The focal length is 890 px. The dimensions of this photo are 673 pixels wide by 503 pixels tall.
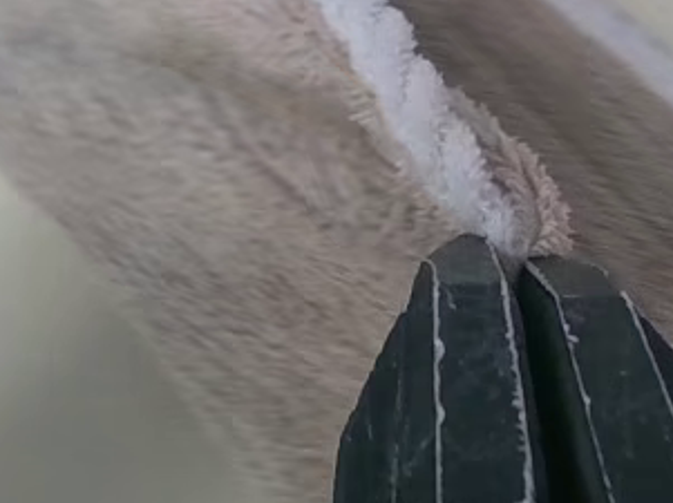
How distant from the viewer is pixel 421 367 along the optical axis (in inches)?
2.71

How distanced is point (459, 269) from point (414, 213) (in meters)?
0.041

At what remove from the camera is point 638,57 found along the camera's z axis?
0.531ft

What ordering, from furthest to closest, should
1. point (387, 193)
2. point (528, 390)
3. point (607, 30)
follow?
point (607, 30), point (387, 193), point (528, 390)

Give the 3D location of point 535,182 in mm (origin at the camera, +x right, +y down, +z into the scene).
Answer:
(24, -8, 105)

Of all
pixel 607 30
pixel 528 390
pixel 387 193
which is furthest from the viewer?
pixel 607 30

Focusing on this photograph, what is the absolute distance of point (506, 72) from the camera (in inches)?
6.42

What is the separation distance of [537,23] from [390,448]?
0.123 m

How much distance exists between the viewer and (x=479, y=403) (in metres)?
0.065

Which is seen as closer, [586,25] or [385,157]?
[385,157]

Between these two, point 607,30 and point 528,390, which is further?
point 607,30

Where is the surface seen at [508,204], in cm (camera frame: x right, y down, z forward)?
(1.9, -0.5, 9.8)

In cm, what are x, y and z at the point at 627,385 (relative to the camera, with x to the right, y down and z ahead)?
(2.2, 1.0, 6.7)

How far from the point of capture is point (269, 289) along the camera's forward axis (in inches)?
5.03

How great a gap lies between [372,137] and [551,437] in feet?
0.215

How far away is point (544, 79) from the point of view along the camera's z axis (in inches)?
6.38

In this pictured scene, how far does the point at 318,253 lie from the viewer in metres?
0.125

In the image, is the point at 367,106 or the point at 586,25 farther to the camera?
the point at 586,25

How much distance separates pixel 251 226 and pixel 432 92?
0.120 ft

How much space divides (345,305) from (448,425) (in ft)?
0.195

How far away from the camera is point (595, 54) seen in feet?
0.535

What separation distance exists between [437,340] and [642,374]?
0.054 feet

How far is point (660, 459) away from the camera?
6.2cm
